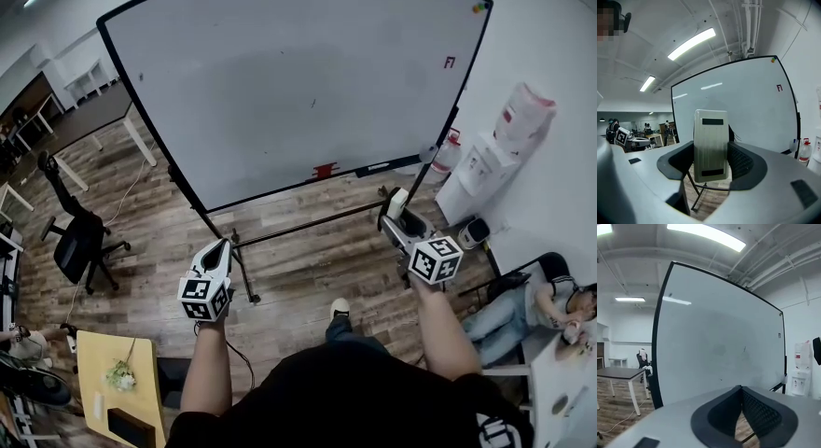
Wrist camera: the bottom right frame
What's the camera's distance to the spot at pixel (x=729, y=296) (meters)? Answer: Its depth is about 0.561 m.
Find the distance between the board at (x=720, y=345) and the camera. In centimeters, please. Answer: About 49.6 cm.
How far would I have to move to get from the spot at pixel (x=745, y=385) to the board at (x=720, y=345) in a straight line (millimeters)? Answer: Close to 350 mm.
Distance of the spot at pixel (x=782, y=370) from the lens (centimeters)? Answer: The spot at pixel (x=782, y=370) sits about 73.4 cm away.
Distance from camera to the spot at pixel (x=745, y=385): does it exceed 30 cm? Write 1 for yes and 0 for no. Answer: 1
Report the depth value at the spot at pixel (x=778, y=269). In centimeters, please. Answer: Estimated at 119.4 cm.
